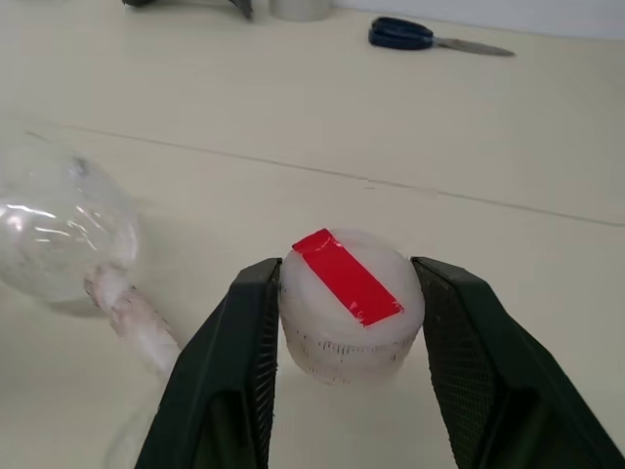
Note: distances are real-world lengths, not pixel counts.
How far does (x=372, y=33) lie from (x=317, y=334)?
498 millimetres

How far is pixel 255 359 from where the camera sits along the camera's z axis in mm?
62

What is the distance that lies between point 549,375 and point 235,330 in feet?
0.17

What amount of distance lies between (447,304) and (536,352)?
0.02 m

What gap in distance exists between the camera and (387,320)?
3.15 inches

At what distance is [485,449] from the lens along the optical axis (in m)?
0.06

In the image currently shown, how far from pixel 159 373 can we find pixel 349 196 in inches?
6.68

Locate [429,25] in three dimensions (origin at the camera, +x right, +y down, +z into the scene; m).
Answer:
(0.175, -0.302, 0.552)

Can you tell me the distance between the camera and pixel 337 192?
272mm

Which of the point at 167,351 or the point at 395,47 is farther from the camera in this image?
the point at 395,47

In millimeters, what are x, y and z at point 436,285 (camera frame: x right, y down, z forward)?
(28, 11, 84)

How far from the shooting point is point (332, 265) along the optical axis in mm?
88

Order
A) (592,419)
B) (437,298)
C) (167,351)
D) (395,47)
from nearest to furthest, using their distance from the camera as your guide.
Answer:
(592,419) → (437,298) → (167,351) → (395,47)

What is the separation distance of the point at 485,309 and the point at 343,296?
0.03m

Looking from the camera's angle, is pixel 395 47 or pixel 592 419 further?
pixel 395 47

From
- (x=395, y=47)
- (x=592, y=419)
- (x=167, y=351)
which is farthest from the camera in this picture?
(x=395, y=47)

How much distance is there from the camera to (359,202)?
0.27 metres

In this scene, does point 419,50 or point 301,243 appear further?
point 419,50

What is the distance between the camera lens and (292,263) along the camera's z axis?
0.09 metres

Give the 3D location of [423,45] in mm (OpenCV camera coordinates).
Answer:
(147, -241, 487)

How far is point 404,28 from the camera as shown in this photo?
49.7cm

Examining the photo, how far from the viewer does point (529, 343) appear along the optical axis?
6.4 cm
